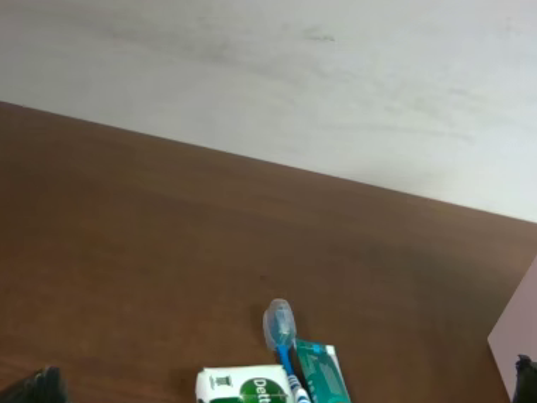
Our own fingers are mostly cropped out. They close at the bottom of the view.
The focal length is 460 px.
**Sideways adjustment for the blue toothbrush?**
left: 0.4 inches

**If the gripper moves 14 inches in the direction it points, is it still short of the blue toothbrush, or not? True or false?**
false

